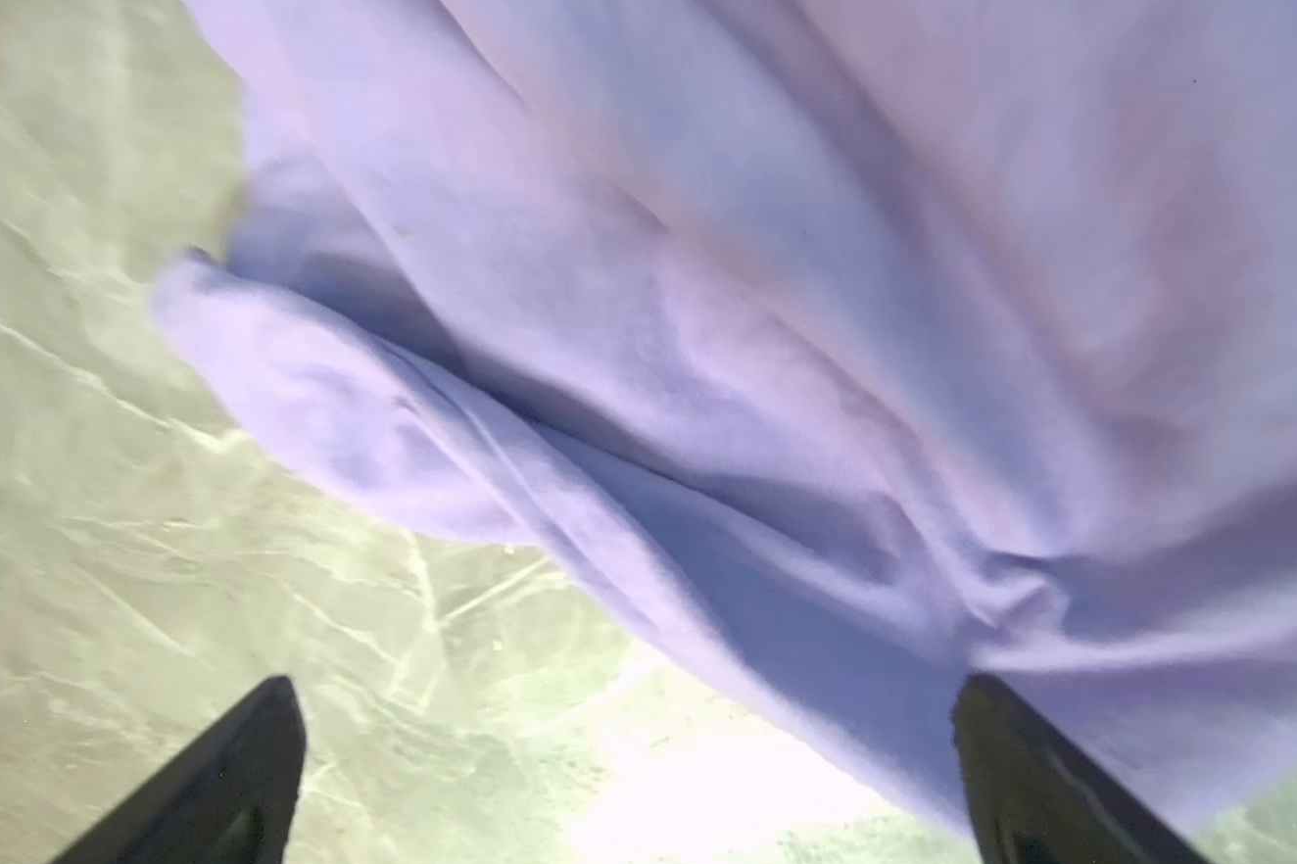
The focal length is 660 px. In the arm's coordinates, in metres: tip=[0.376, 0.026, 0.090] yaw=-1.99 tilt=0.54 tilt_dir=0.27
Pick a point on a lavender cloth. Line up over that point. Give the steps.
Lavender cloth: pixel (861, 239)
Going straight down, the gripper lands at: (718, 546)
Error right in the picture ≈ 0.030 m
Error up in the picture ≈ 0.065 m
Picture right, in the arm's axes = (cos(yaw), sin(yaw)) = (cos(-1.99), sin(-1.99)) = (-0.407, -0.913)
Picture up, in the arm's axes = (-sin(yaw), cos(yaw)) = (0.913, -0.407)
Move = error right × picture right + error up × picture up = 0.030 × (-0.407, -0.913) + 0.065 × (0.913, -0.407) = (0.047, -0.054) m
Target = tip + move = (0.376, 0.026) + (0.047, -0.054) = (0.423, -0.028) m
Length of the move = √(0.047² + (-0.054)²) = 0.072 m
Lined up already (within 0.02 m)? 0.072 ≥ 0.02, so no
